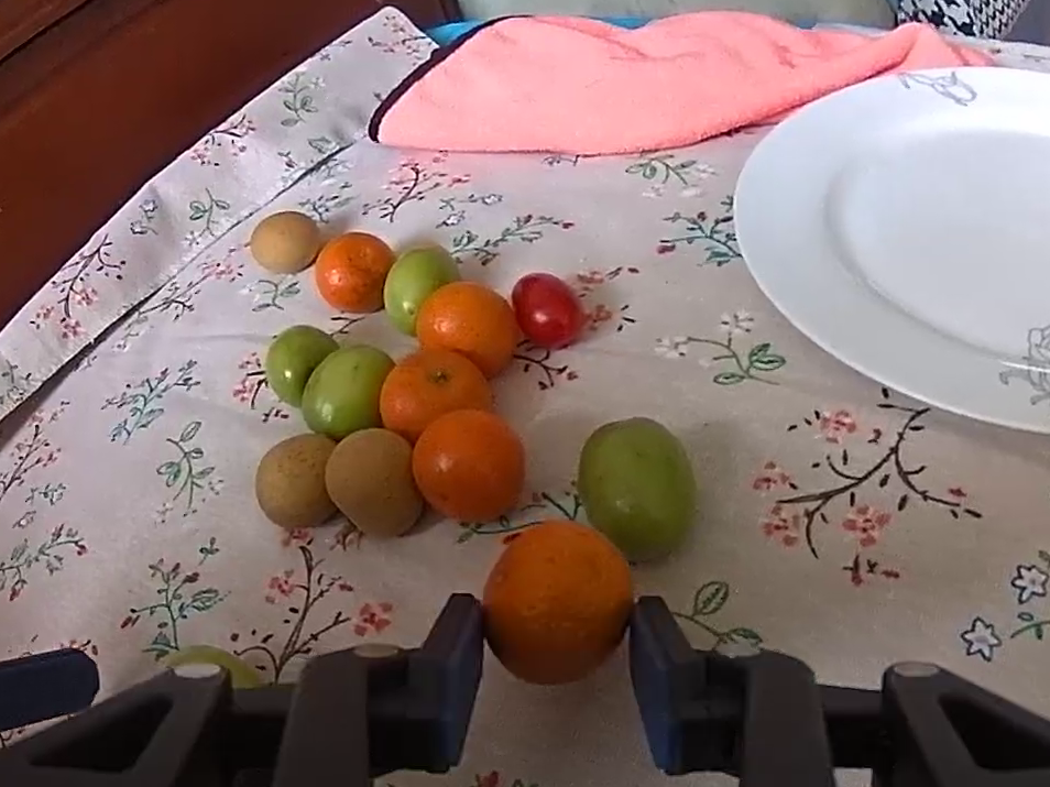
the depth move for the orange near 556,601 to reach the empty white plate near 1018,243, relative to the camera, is farther
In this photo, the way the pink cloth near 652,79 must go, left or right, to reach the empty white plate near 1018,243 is right.
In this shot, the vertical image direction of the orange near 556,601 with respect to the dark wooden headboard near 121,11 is down.
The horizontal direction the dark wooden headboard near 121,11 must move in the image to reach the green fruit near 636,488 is right.
